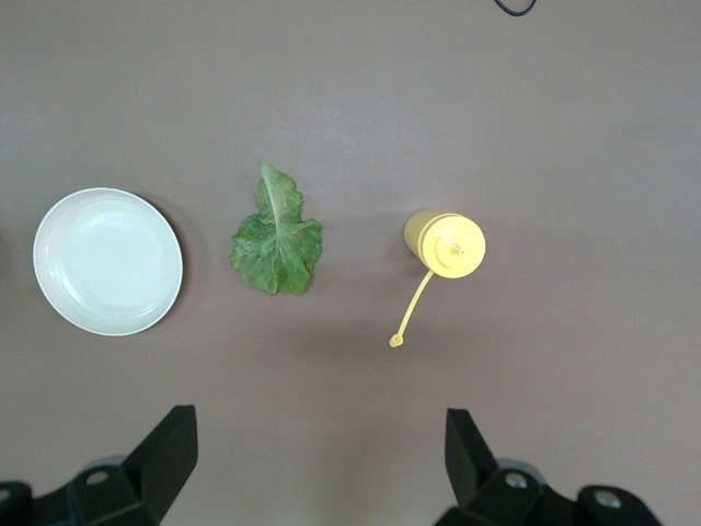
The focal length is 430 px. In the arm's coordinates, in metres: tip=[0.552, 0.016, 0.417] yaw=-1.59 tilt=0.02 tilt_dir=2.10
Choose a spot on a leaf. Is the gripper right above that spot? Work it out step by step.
Leaf: pixel (276, 254)
Where the gripper would land: (346, 270)
Error right in the picture ~ -0.092 m
Error up in the picture ~ 0.024 m
Picture right, in the arm's axes = (cos(yaw), sin(yaw)) = (cos(-1.59), sin(-1.59)) = (-0.019, -1.000)
Picture up, in the arm's axes = (-sin(yaw), cos(yaw)) = (1.000, -0.019)
Move = error right * picture right + error up * picture up = -0.092 * (-0.019, -1.000) + 0.024 * (1.000, -0.019) = (0.026, 0.092) m
Goal = tip + move = (0.552, 0.016) + (0.026, 0.092) = (0.578, 0.108) m
Length of the move = sqrt(0.026**2 + 0.092**2) = 0.096 m
Lined up (within 0.02 m)? 0.096 >= 0.02, so no
